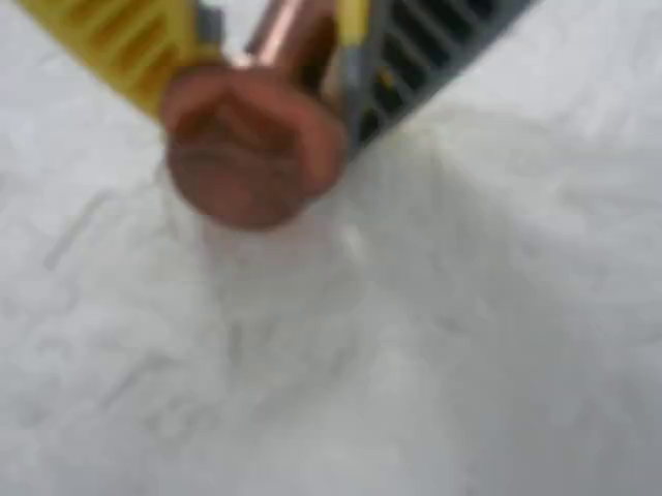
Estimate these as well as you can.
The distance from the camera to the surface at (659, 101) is 104 millimetres.
